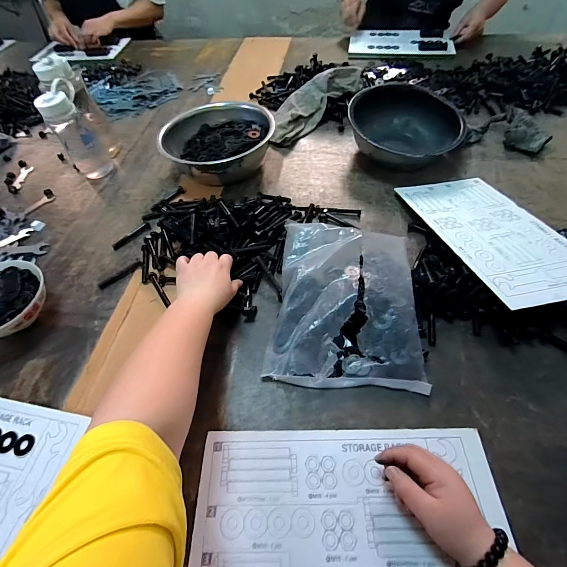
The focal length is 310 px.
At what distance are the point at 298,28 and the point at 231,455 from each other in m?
2.420

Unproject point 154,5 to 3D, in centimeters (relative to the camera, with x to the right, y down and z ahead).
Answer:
(-55.9, -120.1, 135.6)

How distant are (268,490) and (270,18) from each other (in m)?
2.502

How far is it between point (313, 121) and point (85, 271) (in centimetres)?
63.7

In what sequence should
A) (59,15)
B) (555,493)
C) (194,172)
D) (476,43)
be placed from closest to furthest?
1. (555,493)
2. (194,172)
3. (476,43)
4. (59,15)

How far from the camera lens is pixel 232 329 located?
1.586ft

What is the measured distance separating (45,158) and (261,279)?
0.725 meters

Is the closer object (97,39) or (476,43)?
(476,43)

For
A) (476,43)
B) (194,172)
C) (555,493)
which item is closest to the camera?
(555,493)

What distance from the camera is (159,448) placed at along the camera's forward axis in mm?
234

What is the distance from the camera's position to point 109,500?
18.6 cm

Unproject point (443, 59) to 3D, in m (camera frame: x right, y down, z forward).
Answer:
(0.513, -0.719, 1.007)

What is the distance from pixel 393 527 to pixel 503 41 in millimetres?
1410

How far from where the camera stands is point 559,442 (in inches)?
14.91

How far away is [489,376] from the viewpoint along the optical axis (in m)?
0.428

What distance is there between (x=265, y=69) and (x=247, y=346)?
0.969m

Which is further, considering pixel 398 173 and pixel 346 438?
pixel 398 173

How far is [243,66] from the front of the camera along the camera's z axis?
1050 millimetres

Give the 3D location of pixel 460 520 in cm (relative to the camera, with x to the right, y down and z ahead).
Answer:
(16.2, 21.7, 28.7)

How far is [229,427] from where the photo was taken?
402mm

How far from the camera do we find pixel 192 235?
54.7 centimetres

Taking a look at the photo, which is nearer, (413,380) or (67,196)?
(413,380)

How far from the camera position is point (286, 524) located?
13.38 inches
